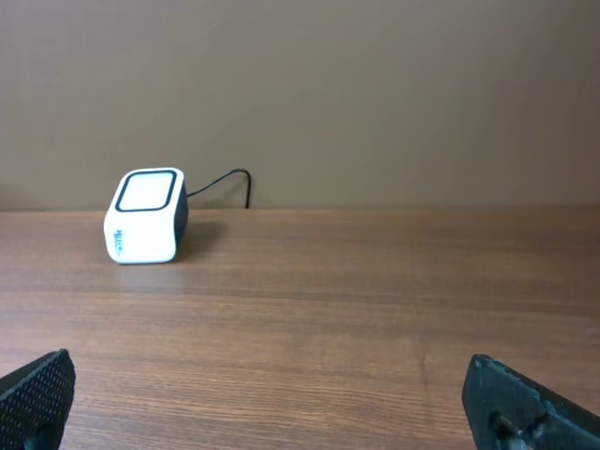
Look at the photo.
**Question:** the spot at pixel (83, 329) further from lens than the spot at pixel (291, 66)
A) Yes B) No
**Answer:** B)

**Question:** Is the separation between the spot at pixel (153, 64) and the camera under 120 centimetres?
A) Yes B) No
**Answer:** A)

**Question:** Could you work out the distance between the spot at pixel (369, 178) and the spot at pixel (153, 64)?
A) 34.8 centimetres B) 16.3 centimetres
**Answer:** A)

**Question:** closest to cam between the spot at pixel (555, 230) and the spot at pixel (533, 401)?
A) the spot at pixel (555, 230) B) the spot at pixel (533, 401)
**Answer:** B)

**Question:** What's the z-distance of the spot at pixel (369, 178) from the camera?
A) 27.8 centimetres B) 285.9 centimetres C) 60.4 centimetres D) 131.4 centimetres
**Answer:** C)

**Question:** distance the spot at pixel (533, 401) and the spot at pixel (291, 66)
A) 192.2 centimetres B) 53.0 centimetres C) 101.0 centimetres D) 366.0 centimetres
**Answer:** B)

